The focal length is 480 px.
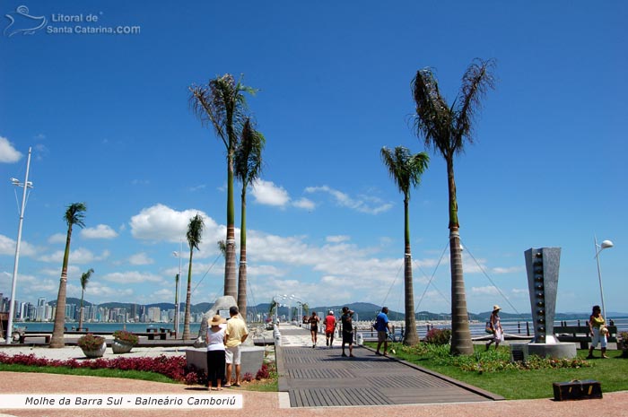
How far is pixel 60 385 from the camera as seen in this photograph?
33.7ft

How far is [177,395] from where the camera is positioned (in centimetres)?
894

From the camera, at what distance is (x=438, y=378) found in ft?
37.4

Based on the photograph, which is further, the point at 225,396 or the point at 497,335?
the point at 497,335

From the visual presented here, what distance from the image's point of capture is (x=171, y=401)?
8484 mm

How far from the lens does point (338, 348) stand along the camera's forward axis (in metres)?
20.3

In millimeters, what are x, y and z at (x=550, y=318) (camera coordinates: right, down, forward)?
(6688, 3122, 13656)

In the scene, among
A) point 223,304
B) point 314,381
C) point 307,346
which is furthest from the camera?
point 307,346

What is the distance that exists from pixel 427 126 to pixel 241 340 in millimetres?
10166

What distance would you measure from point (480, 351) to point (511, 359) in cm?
170

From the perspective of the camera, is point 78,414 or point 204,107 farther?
point 204,107

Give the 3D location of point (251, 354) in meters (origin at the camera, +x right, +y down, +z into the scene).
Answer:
(-1.46, 3.42, 11.29)

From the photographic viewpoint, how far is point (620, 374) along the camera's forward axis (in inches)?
436

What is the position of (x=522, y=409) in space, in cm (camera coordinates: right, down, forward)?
(338, 326, 782)

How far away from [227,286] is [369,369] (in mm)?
5421

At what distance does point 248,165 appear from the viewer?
21.8 m

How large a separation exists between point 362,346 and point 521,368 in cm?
983

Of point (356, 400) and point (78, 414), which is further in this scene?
point (356, 400)

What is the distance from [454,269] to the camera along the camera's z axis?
15375 mm

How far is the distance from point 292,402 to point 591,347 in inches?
411

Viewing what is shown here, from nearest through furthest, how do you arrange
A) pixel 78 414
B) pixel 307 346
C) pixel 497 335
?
pixel 78 414, pixel 497 335, pixel 307 346

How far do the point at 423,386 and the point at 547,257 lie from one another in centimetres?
631

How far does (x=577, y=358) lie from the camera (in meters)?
13.0
